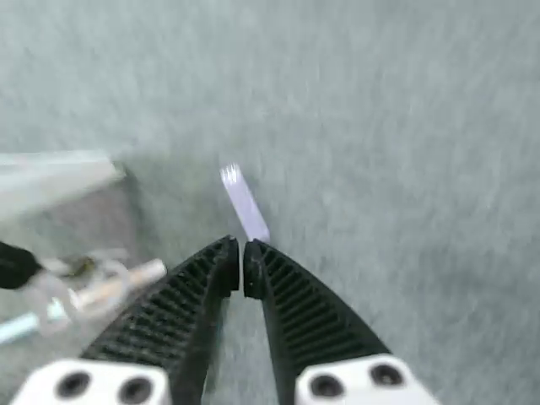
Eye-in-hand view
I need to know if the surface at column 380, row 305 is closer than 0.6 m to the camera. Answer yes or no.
Yes
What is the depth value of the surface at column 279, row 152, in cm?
About 30.3 cm
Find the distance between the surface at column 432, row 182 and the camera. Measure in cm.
About 29.2 cm
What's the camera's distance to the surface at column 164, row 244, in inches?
About 11.3 in
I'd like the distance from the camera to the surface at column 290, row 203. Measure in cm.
About 29.1 cm
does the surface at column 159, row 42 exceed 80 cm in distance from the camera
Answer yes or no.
No
